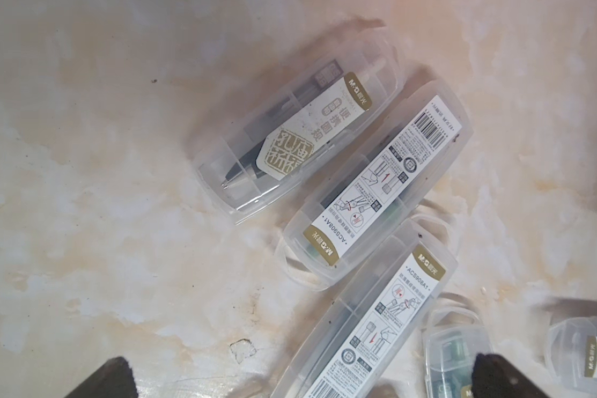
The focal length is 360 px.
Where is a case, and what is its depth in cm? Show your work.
Pixel: (275, 145)
Endpoints: (209, 193), (396, 57)
Size in the image = sqrt((396 - 209)**2 + (193 - 57)**2) = 231 px
True size ~ 12.8 cm
Depth = focal length * true size / size in the image = 360 * 12.8 / 231 = 19.9 cm
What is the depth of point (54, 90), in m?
0.190
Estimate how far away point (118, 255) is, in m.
0.194
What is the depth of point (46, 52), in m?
0.190
